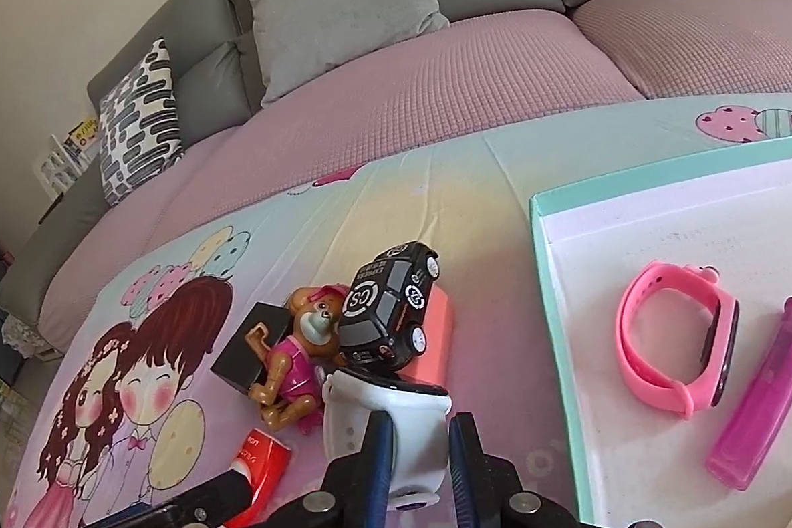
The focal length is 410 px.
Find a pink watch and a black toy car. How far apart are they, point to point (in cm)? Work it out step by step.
Pink watch: at (676, 346), depth: about 13.8 cm
Black toy car: at (392, 306), depth: about 16.1 cm
Gap in the image plane: about 11.3 cm
Depth gap = 16.1 - 13.8 = 2.3 cm
Straight-line distance = sqrt(gap in the image plane^2 + depth gap^2) = sqrt(11.3^2 + 2.3^2) = 11.5 cm
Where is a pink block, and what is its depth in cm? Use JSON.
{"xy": [439, 339], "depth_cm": 17.8}
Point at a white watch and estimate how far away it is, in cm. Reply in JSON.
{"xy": [392, 413], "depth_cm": 11.0}
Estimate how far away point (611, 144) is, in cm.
22.9
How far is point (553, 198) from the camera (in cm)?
17.9
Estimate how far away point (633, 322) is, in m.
0.153
